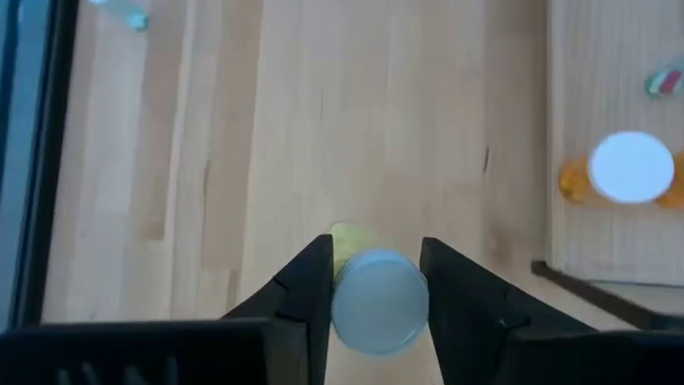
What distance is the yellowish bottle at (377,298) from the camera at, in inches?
3.5 inches.
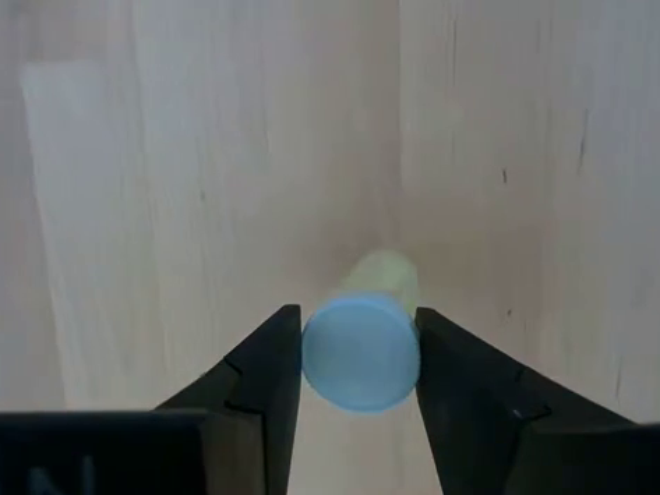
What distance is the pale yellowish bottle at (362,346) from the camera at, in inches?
3.7 inches.
